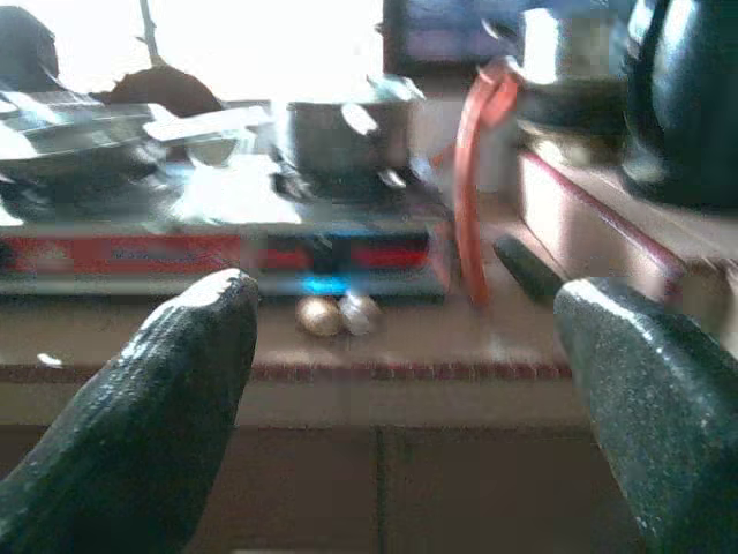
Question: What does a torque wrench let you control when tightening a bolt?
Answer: How much turning force is applied

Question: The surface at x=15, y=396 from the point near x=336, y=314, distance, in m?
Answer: 0.329

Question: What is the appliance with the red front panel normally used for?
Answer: Cooking food

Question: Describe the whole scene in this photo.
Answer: A blurry view shows a kitchen counter with a stove that has a red and dark front panel and cookware on top. Two small round objects sit in front of the stove, and a long orange-red item stands to its right. Two dark gripper fingers reach in from the lower left and right, and bright light comes from behind.

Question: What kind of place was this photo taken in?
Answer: It looks like a kitchen, with a stove on a counter.

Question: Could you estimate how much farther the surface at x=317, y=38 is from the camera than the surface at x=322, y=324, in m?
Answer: 0.490

